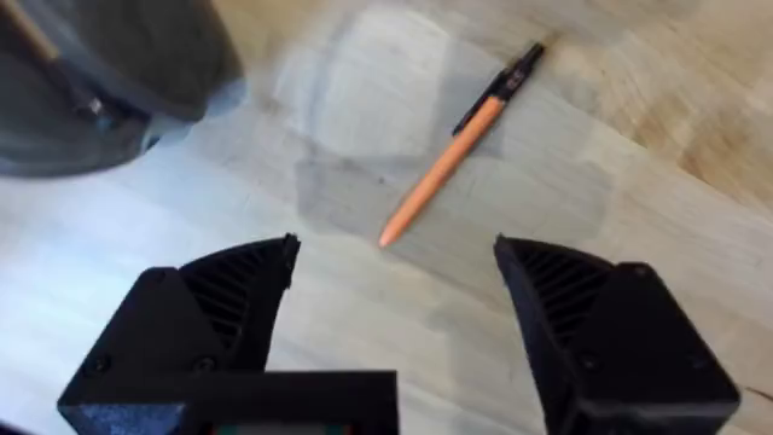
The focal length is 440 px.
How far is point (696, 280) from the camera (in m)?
0.287
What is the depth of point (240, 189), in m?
0.284
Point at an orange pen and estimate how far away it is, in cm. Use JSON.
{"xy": [481, 116], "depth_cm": 24.9}
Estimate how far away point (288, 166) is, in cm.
27.6
